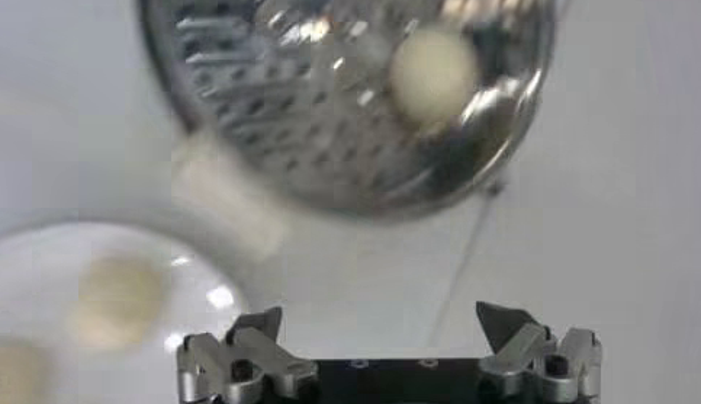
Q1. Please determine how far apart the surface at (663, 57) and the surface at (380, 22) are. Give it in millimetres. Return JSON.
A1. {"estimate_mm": 589}

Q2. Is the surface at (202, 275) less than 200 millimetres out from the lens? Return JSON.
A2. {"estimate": false}

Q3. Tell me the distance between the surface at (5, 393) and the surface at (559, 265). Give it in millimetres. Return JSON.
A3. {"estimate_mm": 663}

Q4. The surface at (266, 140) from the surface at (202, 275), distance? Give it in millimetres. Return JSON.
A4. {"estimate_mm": 184}

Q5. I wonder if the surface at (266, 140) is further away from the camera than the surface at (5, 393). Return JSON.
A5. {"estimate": false}

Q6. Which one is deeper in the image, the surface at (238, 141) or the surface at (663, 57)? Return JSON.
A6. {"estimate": "surface at (663, 57)"}

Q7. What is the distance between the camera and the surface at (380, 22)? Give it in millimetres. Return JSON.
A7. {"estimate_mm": 382}

